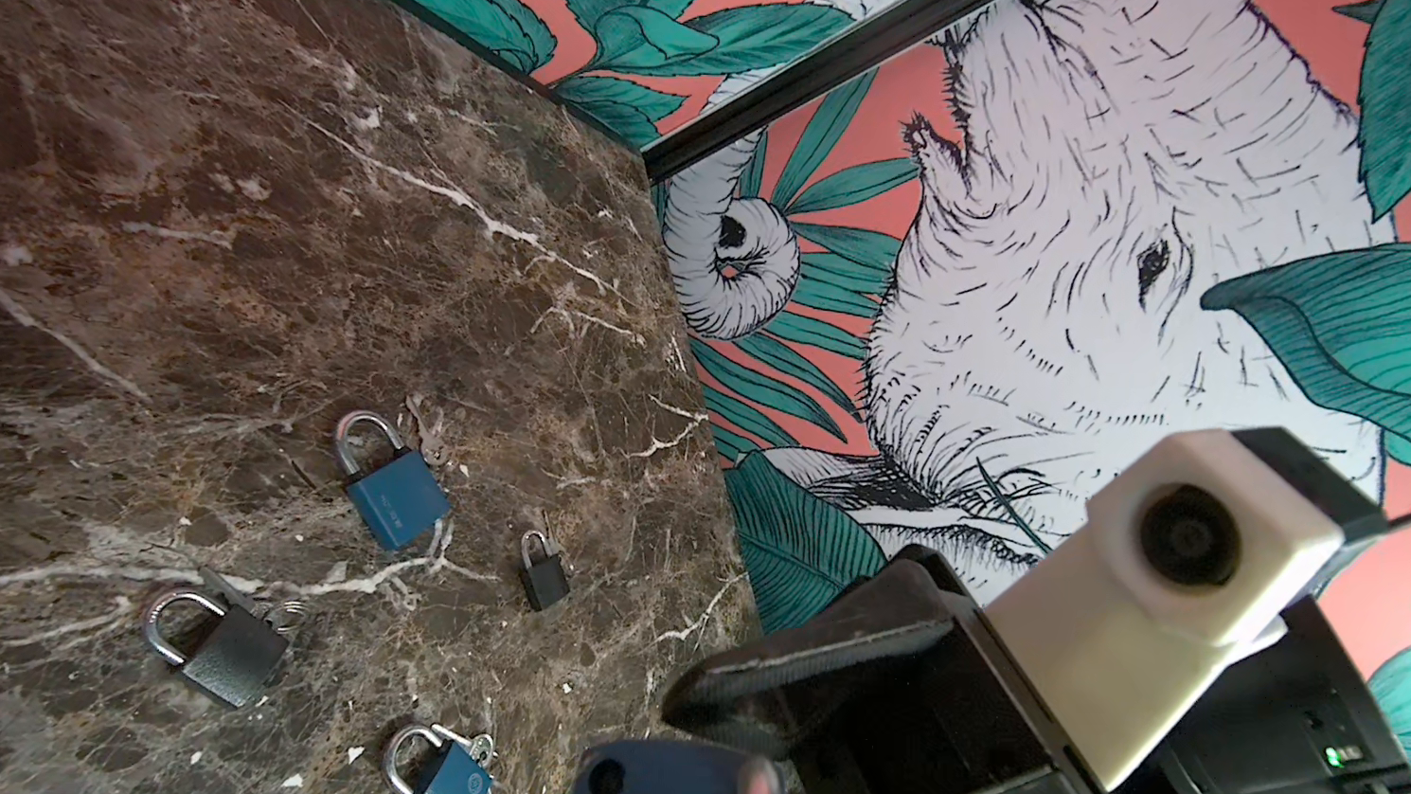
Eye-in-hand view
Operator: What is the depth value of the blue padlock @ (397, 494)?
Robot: 35.0cm
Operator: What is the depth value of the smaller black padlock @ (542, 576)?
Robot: 43.9cm
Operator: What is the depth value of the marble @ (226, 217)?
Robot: 32.0cm
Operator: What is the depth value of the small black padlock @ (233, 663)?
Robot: 27.0cm
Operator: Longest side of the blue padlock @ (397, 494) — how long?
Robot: 7.3cm
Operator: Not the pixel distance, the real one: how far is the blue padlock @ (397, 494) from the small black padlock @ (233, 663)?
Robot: 10.6cm
